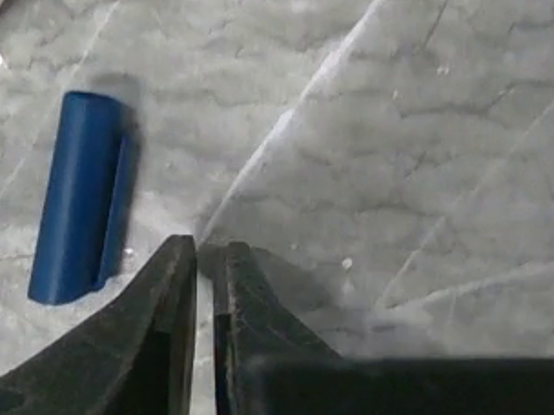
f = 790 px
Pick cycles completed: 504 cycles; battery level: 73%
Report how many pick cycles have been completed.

504 cycles

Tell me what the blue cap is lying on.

A grey surface

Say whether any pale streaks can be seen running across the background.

Yes

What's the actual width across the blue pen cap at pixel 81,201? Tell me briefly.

The breadth of the blue pen cap at pixel 81,201 is about 16 mm.

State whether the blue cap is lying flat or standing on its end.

Lying flat

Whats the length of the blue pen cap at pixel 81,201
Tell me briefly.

The longest visible dimension of the blue pen cap at pixel 81,201 is 41 mm.

